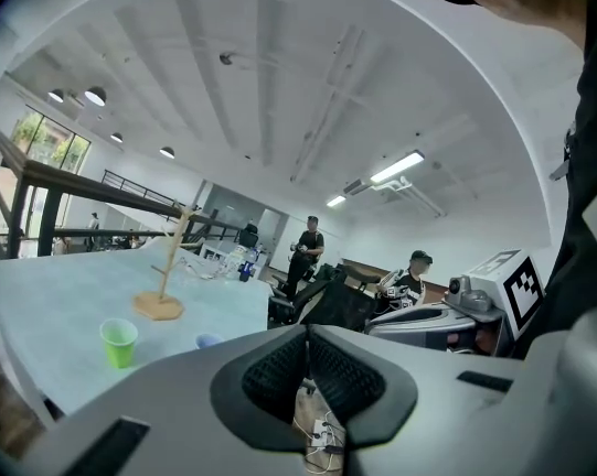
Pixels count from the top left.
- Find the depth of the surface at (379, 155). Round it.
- 317 centimetres
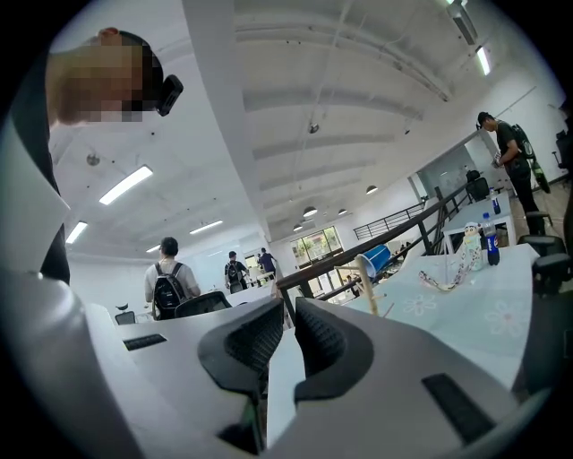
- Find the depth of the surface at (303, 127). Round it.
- 264 centimetres
